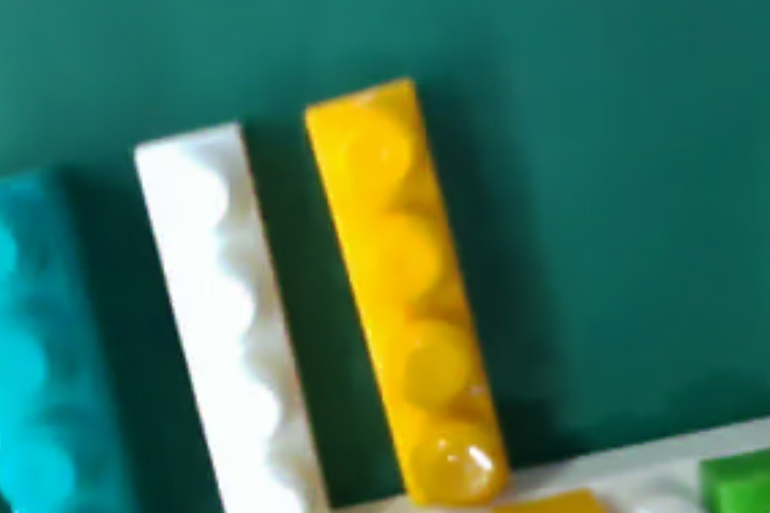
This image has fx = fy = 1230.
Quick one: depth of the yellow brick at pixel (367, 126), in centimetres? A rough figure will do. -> It's about 34 centimetres away.
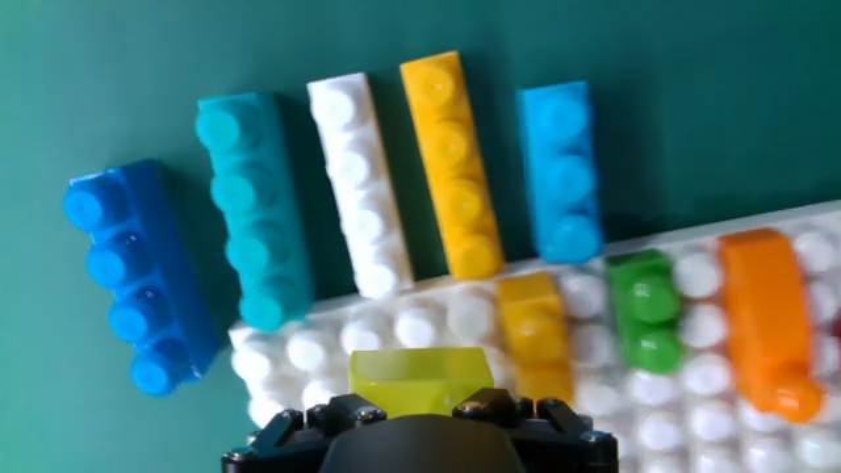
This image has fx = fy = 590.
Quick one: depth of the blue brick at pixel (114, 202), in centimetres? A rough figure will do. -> It's about 31 centimetres away.
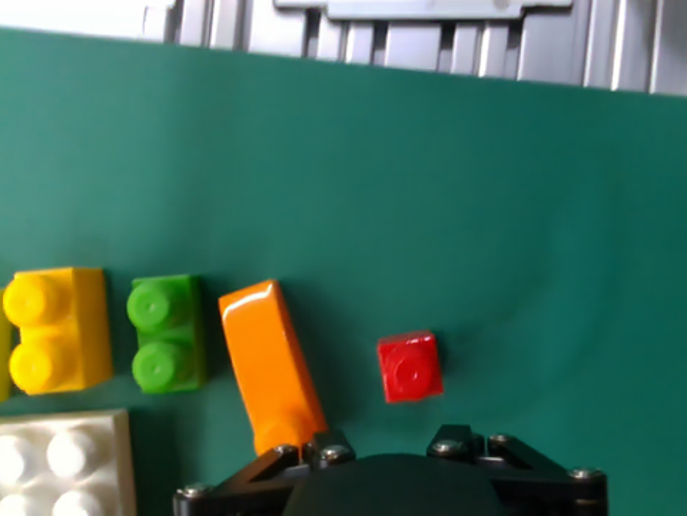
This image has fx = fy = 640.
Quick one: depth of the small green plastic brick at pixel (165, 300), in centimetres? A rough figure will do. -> It's about 34 centimetres away.
